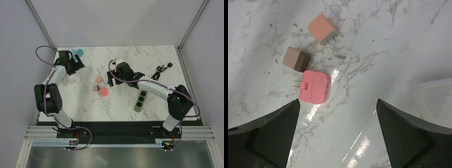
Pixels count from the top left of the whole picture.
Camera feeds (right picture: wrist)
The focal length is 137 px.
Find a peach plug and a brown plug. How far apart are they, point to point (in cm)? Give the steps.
Peach plug: at (321, 28), depth ~ 25.9 cm
Brown plug: at (296, 59), depth ~ 27.1 cm
Gap in the image plane ~ 7.6 cm
Depth gap = 27.1 - 25.9 = 1.2 cm
Total distance = sqrt(gap in the image plane**2 + depth gap**2) = sqrt(7.6**2 + 1.2**2) = 7.7 cm
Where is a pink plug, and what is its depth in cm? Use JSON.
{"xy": [314, 87], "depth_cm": 27.4}
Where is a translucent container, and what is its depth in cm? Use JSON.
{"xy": [433, 101], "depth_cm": 20.0}
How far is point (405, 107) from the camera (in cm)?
25.3
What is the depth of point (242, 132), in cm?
6.7
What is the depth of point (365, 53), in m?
0.269
